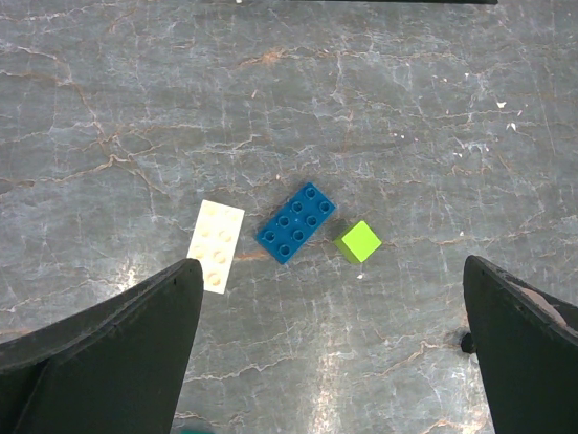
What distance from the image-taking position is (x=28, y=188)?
1.103 ft

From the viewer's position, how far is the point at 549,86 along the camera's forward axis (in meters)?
0.444

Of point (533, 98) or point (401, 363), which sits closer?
point (401, 363)

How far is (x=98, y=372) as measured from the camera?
0.087 m

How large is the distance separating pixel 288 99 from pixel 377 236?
13.9 centimetres

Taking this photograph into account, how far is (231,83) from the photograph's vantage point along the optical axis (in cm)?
37.7

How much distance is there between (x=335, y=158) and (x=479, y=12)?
0.749 feet

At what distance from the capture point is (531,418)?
94 mm

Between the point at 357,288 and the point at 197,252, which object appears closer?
the point at 197,252

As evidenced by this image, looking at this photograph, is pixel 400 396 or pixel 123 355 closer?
pixel 123 355

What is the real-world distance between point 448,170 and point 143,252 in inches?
10.61

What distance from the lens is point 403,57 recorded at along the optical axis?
1.357 ft

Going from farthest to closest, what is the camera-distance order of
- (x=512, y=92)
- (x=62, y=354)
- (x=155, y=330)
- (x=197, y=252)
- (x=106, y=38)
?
(x=512, y=92)
(x=106, y=38)
(x=197, y=252)
(x=155, y=330)
(x=62, y=354)

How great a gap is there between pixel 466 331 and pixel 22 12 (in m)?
0.436

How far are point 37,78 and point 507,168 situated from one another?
0.406m

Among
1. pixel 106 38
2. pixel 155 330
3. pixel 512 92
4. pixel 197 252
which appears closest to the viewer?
pixel 155 330

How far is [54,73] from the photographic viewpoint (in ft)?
1.151

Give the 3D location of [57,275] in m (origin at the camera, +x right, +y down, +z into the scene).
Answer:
(-0.160, 0.040, 0.332)

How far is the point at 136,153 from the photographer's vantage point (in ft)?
1.162

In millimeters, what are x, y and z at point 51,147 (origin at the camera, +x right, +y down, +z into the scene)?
(-169, -50, 343)

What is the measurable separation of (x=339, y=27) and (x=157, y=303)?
1.169ft

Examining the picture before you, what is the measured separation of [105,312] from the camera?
102 millimetres

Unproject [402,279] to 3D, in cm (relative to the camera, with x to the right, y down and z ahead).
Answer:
(9.8, 5.3, 38.1)
